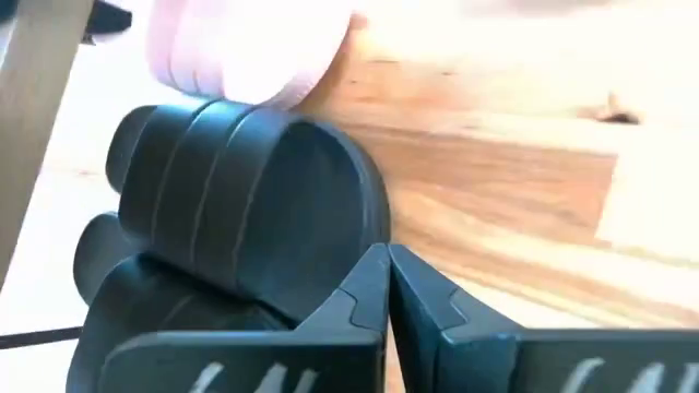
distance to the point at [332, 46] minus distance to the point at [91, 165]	-179mm
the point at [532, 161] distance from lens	152mm
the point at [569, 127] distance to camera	146mm
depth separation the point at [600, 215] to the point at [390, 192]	50mm
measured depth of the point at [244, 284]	162mm
